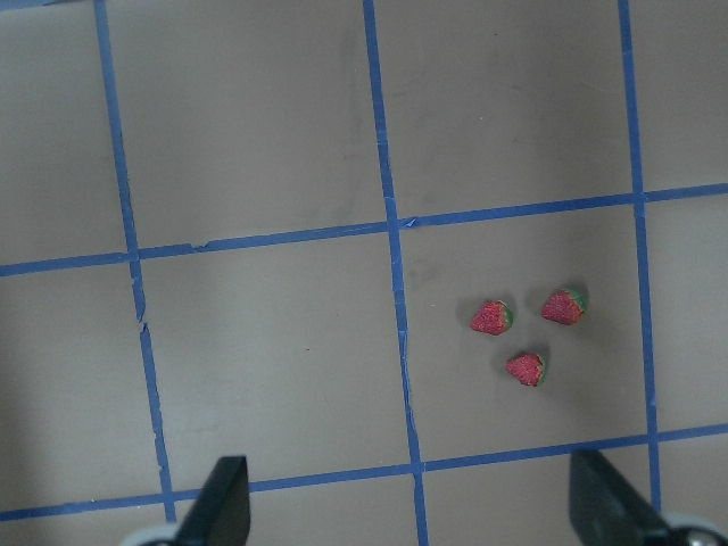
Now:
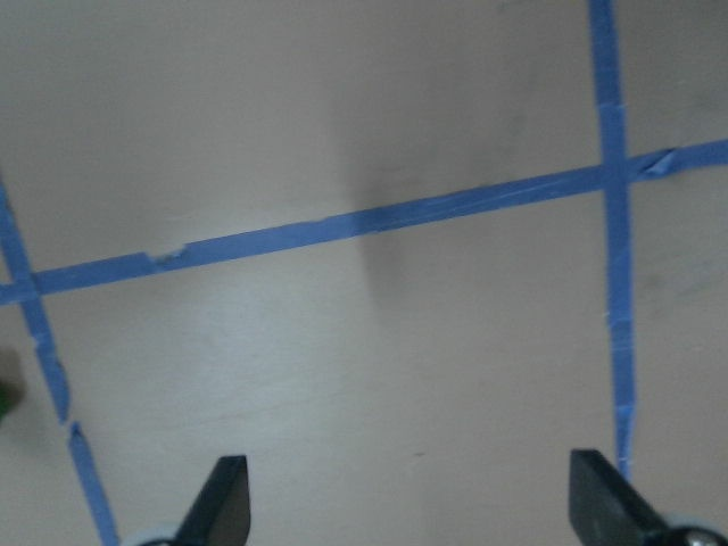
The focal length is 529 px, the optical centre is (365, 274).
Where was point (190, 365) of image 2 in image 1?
[203, 297]
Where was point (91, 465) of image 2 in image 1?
[149, 345]
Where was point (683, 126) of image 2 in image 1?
[420, 207]
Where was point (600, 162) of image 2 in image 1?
[386, 220]
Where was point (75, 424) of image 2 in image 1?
[145, 323]
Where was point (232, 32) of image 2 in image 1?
[239, 157]
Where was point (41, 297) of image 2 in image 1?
[140, 260]
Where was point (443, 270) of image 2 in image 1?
[320, 261]
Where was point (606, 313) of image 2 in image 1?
[391, 285]
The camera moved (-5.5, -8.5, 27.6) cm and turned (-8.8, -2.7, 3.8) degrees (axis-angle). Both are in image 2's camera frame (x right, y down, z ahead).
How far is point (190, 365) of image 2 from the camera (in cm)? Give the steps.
Same point in image 1: (203, 297)
Lens distortion: small
Corrected for the turn = (203, 297) rotated by (8.8, 2.7, -3.8) degrees = (229, 226)
Shift in y = 226 - 365 = -139 px
Pixels from centre = 226 - 274 = -48 px
Depth = (focal length * move down - pixels from centre * move ahead) / shift = (529 * (-8.5) - (-48) * 27.6) / (-139) = (-4496.5 - (-1324.8)) / (-139) = -3171.7 / (-139) = 22.8 cm
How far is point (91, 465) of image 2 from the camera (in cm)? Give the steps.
Same point in image 1: (149, 345)
Lens distortion: small
Corrected for the turn = (149, 345) rotated by (8.8, 2.7, -3.8) degrees = (182, 276)
Shift in y = 276 - 465 = -189 px
Pixels from centre = 276 - 274 = 2 px
Depth = (focal length * move down - pixels from centre * move ahead) / shift = (529 * (-8.5) - 2 * 27.6) / (-189) = (-4496.5 - 55.2) / (-189) = -4551.7 / (-189) = 24.1 cm
